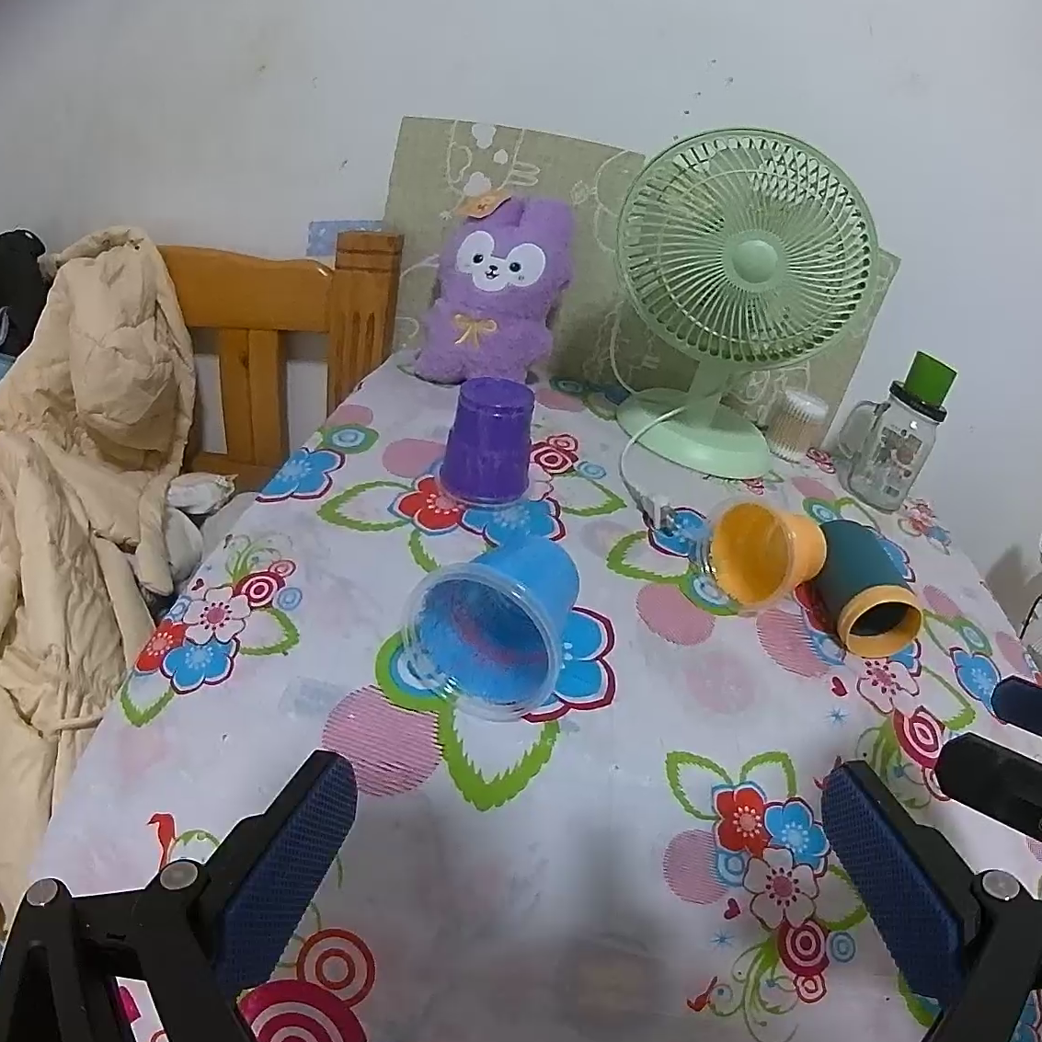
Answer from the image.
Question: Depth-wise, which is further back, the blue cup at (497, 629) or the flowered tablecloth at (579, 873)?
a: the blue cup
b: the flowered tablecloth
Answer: a

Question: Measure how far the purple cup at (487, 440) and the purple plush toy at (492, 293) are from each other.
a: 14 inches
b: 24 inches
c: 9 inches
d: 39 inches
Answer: c

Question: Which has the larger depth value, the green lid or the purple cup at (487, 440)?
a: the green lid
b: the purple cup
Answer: a

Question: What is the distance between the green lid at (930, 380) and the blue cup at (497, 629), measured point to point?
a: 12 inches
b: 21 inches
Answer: b

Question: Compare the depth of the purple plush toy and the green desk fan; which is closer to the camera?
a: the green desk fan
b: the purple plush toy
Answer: a

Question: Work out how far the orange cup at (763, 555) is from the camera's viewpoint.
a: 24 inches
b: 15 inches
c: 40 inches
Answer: b

